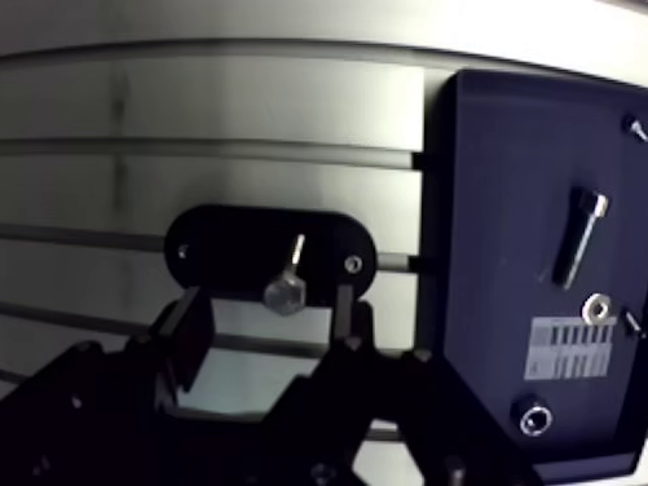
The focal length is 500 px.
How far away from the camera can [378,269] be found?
242 millimetres

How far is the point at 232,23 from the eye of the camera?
0.720ft

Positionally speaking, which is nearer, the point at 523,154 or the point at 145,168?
the point at 523,154

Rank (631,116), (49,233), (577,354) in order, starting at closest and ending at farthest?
(631,116)
(577,354)
(49,233)

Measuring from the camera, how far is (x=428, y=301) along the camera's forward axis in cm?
23.7

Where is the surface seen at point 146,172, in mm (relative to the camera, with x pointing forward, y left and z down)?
(238, 90, -36)

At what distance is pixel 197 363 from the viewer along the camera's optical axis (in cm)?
15.5

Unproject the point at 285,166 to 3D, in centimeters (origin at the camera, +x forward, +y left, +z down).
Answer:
(23.3, 1.8, -3.6)

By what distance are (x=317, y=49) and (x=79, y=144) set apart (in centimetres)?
13.6

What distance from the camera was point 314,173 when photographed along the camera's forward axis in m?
0.232

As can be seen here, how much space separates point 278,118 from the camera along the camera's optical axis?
0.227 m

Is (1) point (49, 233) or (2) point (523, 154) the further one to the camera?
(1) point (49, 233)

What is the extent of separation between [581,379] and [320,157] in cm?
18.2

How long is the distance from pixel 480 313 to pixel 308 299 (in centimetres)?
8.4

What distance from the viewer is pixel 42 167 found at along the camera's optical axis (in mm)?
242

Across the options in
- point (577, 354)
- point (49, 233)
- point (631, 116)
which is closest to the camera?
point (631, 116)

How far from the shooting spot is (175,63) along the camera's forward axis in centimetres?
22.5

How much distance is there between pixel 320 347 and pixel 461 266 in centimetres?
8.6

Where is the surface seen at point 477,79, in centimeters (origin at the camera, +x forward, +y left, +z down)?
(20.4, -6.7, -7.3)

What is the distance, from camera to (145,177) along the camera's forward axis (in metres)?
0.239

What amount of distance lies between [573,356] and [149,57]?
0.271m

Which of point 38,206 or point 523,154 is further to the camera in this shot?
point 38,206
